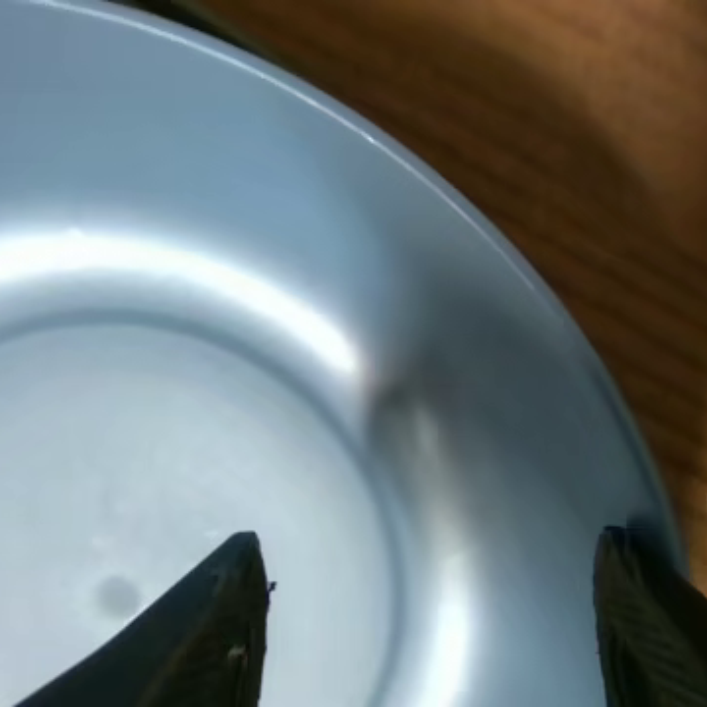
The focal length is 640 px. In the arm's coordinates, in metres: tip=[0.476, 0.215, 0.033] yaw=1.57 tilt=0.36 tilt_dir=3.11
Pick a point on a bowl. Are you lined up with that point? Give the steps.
Bowl: pixel (105, 393)
Spot straight below the gripper: (430, 520)
Error right in the picture ≈ -0.062 m
Error up in the picture ≈ 0.024 m
Picture right, in the arm's axes = (cos(yaw), sin(yaw)) = (cos(1.57), sin(1.57)) = (0.001, 1.000)
Picture up, in the arm's axes = (-sin(yaw), cos(yaw)) = (-1.000, 0.001)
Move = error right × picture right + error up × picture up = -0.062 × (0.001, 1.000) + 0.024 × (-1.000, 0.001) = (-0.024, -0.062) m
New position = tip + move = (0.476, 0.215) + (-0.024, -0.062) = (0.452, 0.153) m
Length of the move = √((-0.024)² + (-0.062)²) = 0.066 m
Lined up (within 0.02 m)? 0.066 ≥ 0.02, so no
